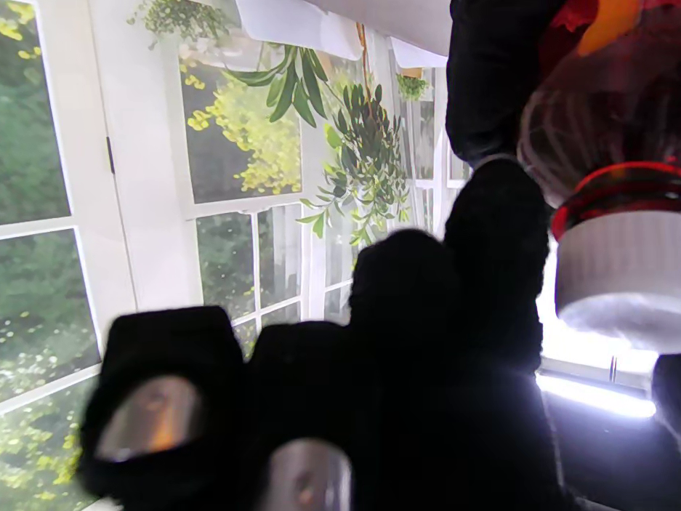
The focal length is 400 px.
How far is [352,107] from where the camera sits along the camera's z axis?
2.479ft

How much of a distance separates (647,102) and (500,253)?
60 millimetres

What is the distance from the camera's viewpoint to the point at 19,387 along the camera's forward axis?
1.377 ft

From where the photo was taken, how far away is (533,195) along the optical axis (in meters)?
0.094

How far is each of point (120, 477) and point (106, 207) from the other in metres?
0.442

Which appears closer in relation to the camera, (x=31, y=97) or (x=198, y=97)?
(x=31, y=97)

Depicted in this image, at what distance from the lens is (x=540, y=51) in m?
0.110

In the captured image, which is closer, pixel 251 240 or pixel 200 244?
pixel 200 244

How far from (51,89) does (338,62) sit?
450 millimetres

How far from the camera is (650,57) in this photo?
10.1 cm

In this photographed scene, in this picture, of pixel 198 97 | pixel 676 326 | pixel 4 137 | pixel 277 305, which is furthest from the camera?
pixel 277 305

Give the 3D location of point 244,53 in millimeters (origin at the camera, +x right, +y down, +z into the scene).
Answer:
(-128, -271, 534)

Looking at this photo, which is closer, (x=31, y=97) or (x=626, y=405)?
(x=31, y=97)

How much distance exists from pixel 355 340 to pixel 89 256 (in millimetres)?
451

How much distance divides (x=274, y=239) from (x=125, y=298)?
0.228 m

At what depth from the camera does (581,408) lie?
221.8 cm

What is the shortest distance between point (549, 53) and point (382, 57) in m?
0.812

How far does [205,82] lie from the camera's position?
19.75 inches

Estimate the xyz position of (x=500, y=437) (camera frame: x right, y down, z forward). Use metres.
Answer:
(0.031, 0.036, 0.076)

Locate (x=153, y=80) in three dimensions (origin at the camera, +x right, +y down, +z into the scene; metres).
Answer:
(-0.210, -0.198, 0.456)

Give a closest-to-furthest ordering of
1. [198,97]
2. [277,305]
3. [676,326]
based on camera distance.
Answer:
[676,326] < [198,97] < [277,305]

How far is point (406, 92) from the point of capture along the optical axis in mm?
951

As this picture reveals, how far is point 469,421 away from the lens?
0.255ft
